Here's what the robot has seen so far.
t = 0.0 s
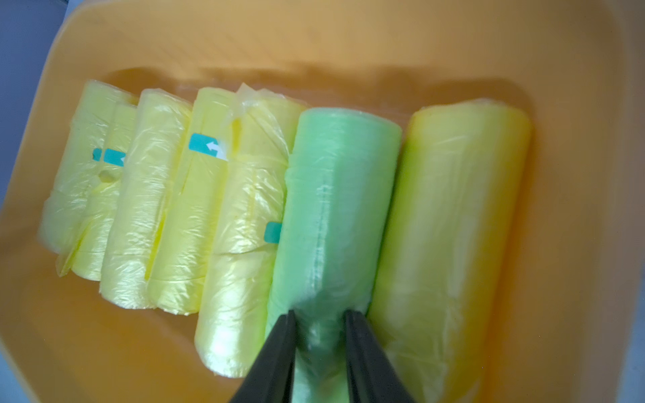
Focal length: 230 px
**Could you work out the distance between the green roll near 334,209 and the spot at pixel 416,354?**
Estimated: 5.4 centimeters.

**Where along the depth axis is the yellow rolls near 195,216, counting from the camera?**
Approximately 12.9 centimeters.

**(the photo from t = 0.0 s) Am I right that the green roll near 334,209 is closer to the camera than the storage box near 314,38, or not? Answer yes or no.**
Yes.

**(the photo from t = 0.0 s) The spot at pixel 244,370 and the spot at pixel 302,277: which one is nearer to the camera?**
Looks like the spot at pixel 302,277.

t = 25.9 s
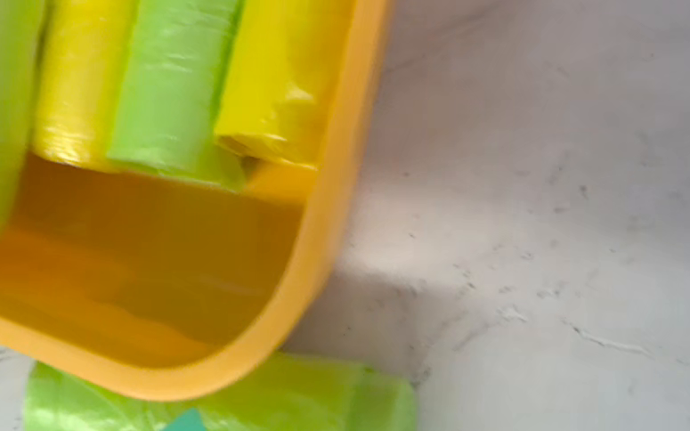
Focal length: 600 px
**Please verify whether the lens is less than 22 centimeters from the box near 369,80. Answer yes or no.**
Yes.

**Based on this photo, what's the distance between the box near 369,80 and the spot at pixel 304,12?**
About 3.8 centimeters, straight-line.

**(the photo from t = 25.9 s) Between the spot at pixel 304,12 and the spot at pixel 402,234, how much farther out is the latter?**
Looks like 4.3 centimeters.

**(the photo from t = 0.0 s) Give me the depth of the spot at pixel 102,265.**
About 15.2 centimeters from the camera.

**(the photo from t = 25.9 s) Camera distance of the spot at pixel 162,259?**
The spot at pixel 162,259 sits about 24.6 centimeters away.

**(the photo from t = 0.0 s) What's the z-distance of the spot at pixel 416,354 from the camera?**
7.8 centimeters.

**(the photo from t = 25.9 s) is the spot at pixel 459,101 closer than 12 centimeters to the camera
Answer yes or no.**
No.

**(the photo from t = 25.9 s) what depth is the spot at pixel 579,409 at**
The spot at pixel 579,409 sits about 20.8 centimeters away.

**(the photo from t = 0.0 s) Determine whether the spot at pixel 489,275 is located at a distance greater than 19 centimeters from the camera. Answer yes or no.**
No.

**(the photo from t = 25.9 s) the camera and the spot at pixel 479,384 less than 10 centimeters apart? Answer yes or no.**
No.

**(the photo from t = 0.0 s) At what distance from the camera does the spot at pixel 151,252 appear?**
Estimated at 14.5 centimeters.

